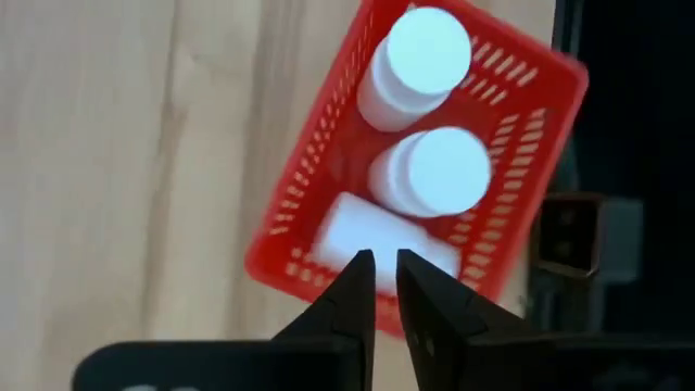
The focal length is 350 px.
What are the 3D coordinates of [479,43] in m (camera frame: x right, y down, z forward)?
(0.064, -0.077, 0.173)

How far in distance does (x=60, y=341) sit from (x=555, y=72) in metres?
0.295

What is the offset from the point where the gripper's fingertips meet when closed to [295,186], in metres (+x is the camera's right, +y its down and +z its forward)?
(-0.036, -0.025, 0.057)

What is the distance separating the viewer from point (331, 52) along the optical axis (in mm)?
207

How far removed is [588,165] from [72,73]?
1.023 feet

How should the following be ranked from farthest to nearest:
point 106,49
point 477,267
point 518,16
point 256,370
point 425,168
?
point 518,16, point 106,49, point 477,267, point 425,168, point 256,370

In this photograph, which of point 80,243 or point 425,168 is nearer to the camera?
point 425,168

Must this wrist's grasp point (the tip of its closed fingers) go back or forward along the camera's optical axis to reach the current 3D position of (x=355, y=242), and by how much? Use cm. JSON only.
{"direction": "forward", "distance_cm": 5.2}

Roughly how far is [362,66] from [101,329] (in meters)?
0.205

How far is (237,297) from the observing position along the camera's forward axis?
8.01 inches

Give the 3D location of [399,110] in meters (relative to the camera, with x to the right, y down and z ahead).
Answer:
(0.022, -0.041, 0.161)

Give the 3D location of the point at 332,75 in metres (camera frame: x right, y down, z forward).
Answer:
(-0.008, -0.055, 0.155)

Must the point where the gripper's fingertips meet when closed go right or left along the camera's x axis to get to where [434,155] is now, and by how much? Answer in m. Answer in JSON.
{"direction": "right", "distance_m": 0.023}

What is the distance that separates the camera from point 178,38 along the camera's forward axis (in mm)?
197

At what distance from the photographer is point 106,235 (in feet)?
0.640

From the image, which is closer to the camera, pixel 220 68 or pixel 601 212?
pixel 601 212

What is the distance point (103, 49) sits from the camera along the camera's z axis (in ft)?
0.632

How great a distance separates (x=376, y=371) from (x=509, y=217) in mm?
122

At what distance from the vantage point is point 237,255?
0.666 feet

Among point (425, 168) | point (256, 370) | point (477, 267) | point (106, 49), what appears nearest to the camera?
point (256, 370)

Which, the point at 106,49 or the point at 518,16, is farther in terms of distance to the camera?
the point at 518,16

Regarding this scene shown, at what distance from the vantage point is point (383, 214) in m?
0.168

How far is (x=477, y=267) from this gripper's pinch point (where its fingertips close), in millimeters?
82

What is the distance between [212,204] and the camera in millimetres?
201

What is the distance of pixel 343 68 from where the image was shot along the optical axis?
0.159m

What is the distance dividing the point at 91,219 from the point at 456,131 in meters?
0.198

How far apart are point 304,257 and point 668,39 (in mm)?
273
